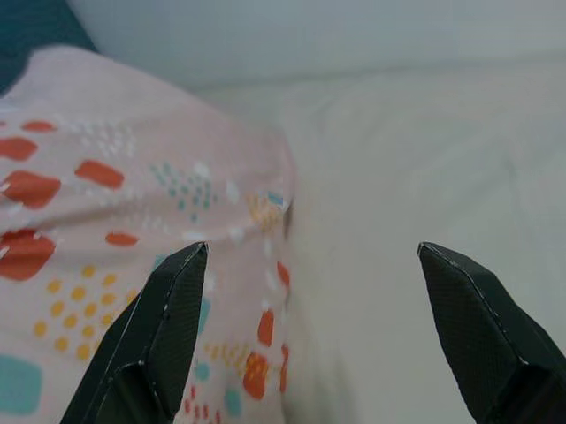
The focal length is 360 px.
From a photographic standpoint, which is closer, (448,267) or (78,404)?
(78,404)

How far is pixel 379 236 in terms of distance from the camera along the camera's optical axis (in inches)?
17.82

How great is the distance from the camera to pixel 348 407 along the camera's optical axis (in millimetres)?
328

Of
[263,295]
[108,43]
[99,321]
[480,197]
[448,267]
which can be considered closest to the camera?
[448,267]

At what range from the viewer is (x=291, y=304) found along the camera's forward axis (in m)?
0.42

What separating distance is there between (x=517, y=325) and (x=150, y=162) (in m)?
0.30

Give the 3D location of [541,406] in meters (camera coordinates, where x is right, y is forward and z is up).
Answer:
(0.049, 0.066, -0.037)

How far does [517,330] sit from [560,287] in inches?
14.46

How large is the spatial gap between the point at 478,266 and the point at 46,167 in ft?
0.85

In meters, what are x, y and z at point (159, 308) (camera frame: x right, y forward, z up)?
(-0.026, 0.078, -0.022)

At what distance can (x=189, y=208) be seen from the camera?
1.077ft

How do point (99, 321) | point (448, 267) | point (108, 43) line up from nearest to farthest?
point (448, 267) → point (99, 321) → point (108, 43)

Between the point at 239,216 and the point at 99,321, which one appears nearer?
the point at 99,321

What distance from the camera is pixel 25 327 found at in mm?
183

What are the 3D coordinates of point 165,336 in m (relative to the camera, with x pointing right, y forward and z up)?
(-0.025, 0.077, -0.028)

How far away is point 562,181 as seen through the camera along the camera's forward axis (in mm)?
445

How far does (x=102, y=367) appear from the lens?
67 millimetres

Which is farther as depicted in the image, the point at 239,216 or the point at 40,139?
the point at 239,216

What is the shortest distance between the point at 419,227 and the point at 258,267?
0.712 feet

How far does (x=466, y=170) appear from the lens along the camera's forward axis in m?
0.50

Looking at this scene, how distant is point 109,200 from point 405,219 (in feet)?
1.15

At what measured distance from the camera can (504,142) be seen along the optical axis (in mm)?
515

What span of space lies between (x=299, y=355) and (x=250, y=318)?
91 millimetres
